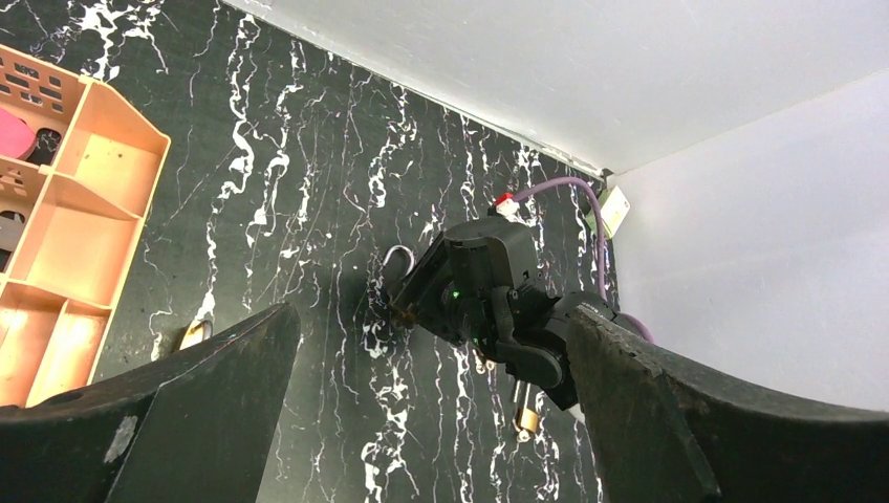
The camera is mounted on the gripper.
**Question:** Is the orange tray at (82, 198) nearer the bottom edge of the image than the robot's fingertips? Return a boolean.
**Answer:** false

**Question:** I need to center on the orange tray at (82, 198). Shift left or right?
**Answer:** left

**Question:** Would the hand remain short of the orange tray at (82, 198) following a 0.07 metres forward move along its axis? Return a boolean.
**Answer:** true

